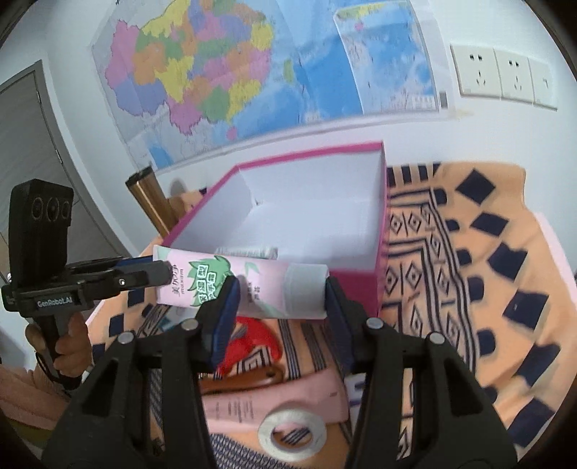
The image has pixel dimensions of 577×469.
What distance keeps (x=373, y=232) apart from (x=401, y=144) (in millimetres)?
163

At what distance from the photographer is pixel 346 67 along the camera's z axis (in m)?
0.27

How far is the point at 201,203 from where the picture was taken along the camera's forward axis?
1.201 feet

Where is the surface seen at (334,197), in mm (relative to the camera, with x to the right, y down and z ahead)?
(100, -53, 399)

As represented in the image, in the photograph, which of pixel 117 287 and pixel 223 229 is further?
pixel 223 229

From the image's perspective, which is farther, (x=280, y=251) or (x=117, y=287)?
(x=280, y=251)

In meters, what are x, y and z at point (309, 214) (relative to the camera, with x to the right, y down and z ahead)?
(0.053, -0.022, 0.397)

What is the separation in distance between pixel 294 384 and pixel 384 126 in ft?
1.25

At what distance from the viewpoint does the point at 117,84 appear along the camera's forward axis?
0.46 metres

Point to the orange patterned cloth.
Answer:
(469,289)

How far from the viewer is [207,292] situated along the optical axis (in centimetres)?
14.9

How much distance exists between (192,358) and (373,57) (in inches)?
15.48

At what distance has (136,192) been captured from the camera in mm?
459

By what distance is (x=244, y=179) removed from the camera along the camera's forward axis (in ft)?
1.50

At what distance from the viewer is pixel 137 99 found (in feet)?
1.56

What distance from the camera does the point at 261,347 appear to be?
23.3cm

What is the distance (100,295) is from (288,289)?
0.413 feet

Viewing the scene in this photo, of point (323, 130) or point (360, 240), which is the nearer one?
point (360, 240)

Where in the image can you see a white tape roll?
(292,435)
